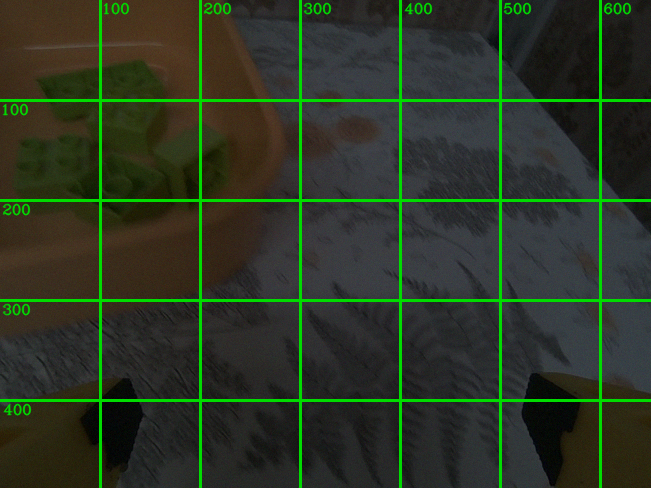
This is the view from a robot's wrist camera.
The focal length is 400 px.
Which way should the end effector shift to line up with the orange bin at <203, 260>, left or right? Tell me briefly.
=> Going by the photo, left.
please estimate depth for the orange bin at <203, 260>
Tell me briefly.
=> Maybe 6.1 in.
